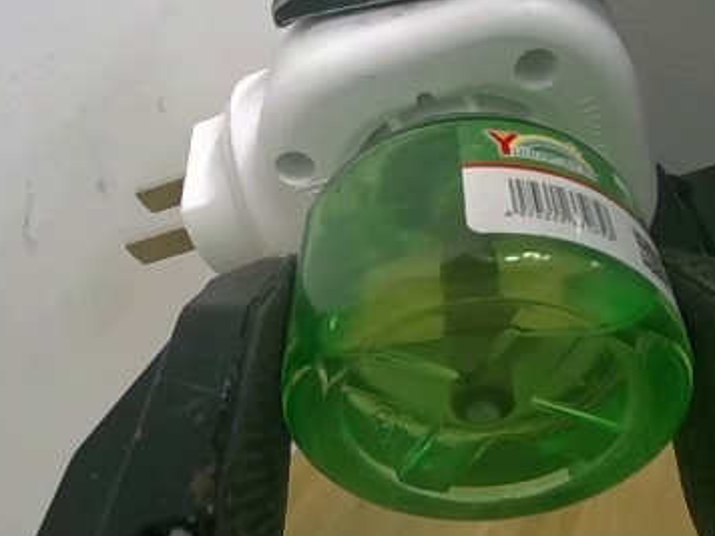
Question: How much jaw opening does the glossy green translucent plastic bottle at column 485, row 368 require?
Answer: Approximately 39 mm.

